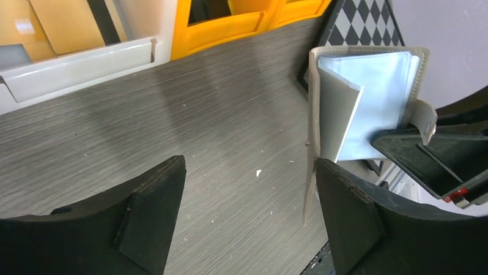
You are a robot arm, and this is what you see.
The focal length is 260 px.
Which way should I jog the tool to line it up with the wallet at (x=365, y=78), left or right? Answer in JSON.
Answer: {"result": "right"}
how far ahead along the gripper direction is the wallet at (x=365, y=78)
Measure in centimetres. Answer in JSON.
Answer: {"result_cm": 6.6}
